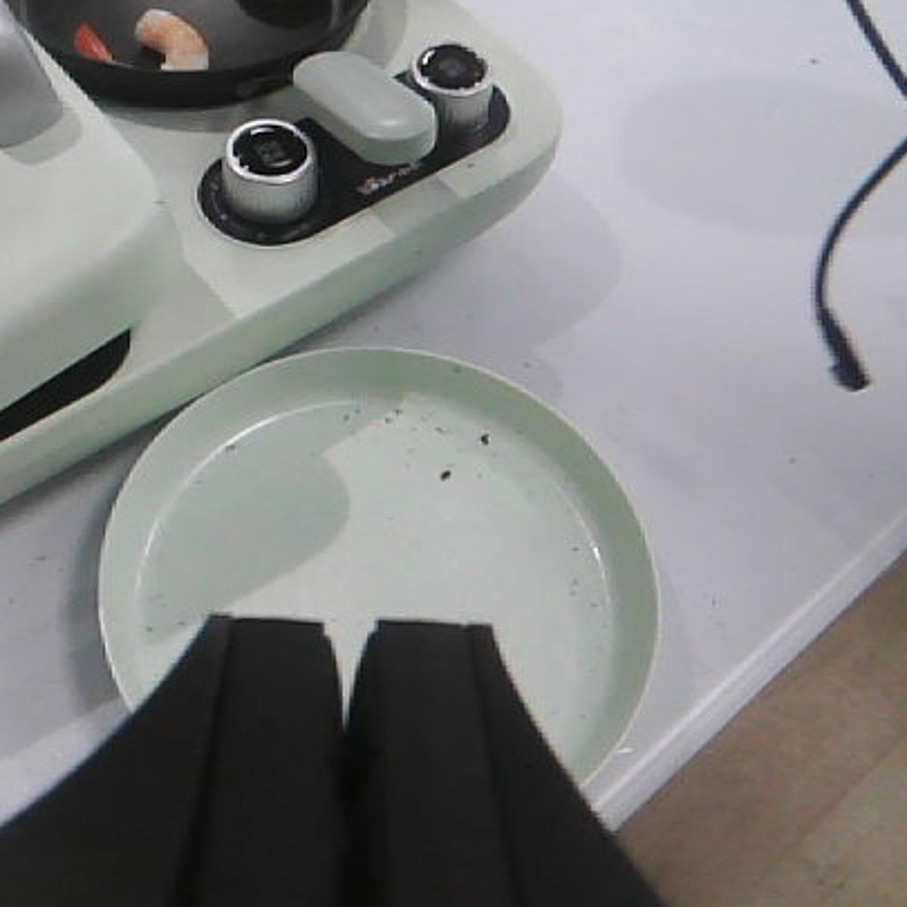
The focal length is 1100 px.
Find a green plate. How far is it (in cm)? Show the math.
Position in the image: (346, 489)
Opposite edges: (117, 502), (654, 592)
Size in the image = sqrt((654 - 117)^2 + (592 - 502)^2) = 544 px
Physical size ≈ 18.4 cm
Distance from the camera = focal length * physical size / size in the image = 1100 * 18.4 / 544 = 37.2 cm
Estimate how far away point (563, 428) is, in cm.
40.2
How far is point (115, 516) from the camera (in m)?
0.369
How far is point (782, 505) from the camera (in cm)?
41.4
